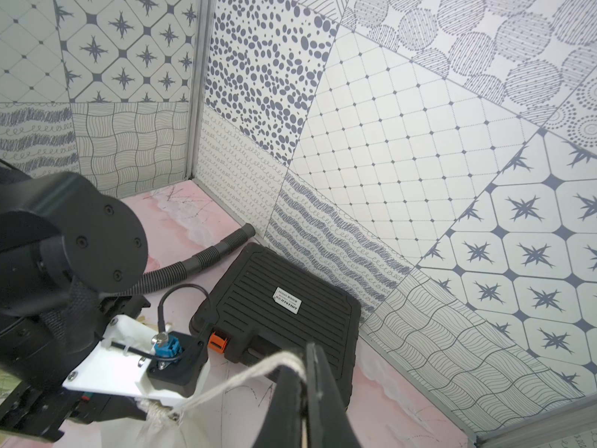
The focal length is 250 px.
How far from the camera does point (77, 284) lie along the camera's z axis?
136 millimetres

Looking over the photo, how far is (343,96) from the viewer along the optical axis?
56.5 centimetres

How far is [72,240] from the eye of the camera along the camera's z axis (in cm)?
13.5

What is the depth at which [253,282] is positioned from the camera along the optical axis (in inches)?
24.93

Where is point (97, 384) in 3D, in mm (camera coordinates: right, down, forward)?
(-142, 106, 182)

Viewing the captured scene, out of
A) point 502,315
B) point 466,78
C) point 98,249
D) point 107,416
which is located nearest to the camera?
point 98,249

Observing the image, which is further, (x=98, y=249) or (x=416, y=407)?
(x=416, y=407)

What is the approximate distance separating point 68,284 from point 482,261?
2.085 ft

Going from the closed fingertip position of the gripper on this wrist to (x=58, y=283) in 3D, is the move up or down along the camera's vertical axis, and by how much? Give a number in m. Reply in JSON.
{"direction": "up", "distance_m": 0.020}

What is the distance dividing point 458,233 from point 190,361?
0.545 meters

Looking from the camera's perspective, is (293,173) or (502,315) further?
(293,173)

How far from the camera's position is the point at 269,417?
64mm

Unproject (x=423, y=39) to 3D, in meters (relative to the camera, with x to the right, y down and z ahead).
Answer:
(0.230, -0.315, 0.447)

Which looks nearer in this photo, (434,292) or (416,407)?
(434,292)

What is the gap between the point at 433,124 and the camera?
0.484 m

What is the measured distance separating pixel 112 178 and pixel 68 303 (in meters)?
0.784

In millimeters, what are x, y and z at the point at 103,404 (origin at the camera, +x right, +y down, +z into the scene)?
(-150, 129, 198)

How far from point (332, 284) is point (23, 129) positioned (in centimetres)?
82.0

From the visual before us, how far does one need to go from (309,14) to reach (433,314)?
0.716m

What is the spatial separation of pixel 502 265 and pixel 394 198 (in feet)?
0.800

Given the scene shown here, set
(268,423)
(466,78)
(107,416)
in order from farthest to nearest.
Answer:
(466,78) → (107,416) → (268,423)

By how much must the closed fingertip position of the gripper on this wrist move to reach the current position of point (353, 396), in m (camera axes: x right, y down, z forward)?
(0.131, 0.334, 0.509)

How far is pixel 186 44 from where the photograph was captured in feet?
2.336

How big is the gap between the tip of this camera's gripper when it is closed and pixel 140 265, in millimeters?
136

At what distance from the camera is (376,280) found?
678 millimetres

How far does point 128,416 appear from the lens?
0.751ft

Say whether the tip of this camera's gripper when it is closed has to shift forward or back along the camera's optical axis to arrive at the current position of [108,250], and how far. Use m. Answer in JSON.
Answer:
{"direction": "forward", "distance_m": 0.057}
